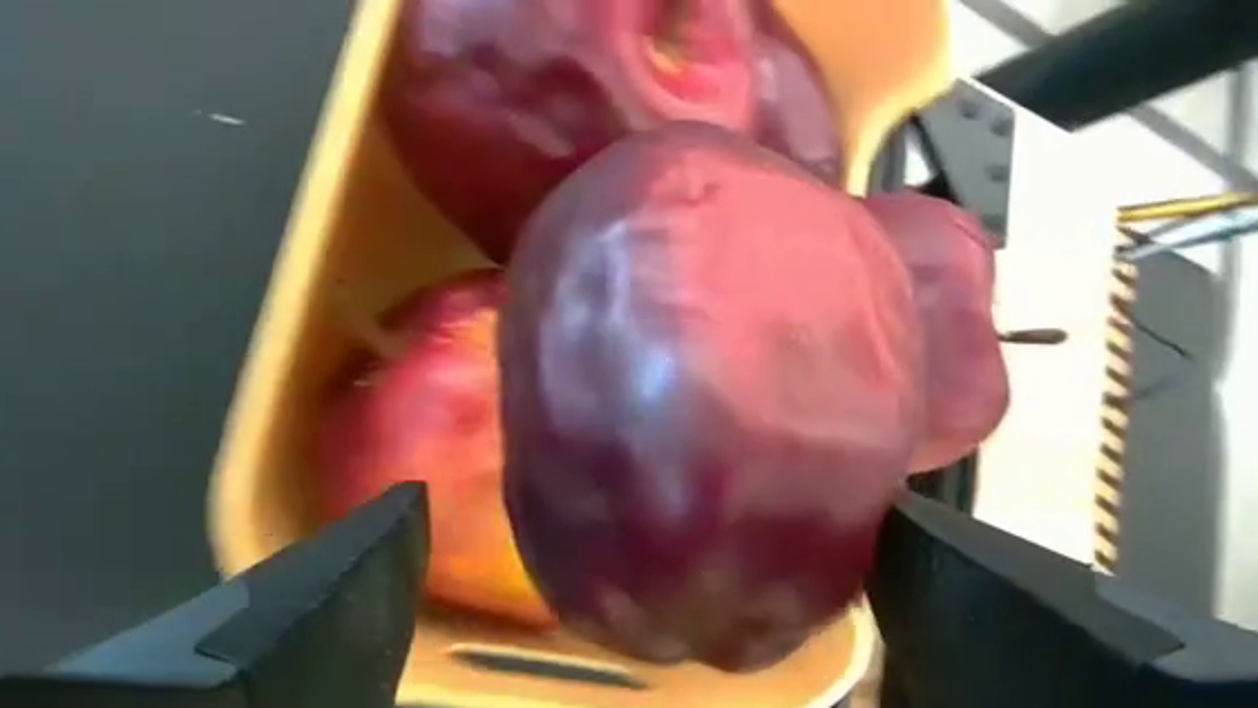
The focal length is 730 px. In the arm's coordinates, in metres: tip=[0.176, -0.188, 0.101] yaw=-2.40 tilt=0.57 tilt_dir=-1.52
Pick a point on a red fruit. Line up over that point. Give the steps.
Red fruit: at (711, 338)
Where the gripper would land: (662, 519)
Gap right in the image: about -0.006 m, ignoring height (the point only appears right of the landing spot because of the viewpoint)
Gap up in the image: about 0.023 m
Image right, in the arm's axes = (cos(yaw), sin(yaw)) = (cos(-2.40), sin(-2.40)) = (-0.737, -0.675)
Image up, in the arm's axes = (-sin(yaw), cos(yaw)) = (0.675, -0.737)
Move = gap right * image right + gap up * image up = -0.006 * (-0.737, -0.675) + 0.023 * (0.675, -0.737) = (0.020, -0.013) m
New position = tip + move = (0.176, -0.188) + (0.020, -0.013) = (0.196, -0.201) m
Length of the move = sqrt(0.020^2 + (-0.013)^2) = 0.024 m
Lined up already (within 0.02 m)? 0.024 >= 0.02, so no
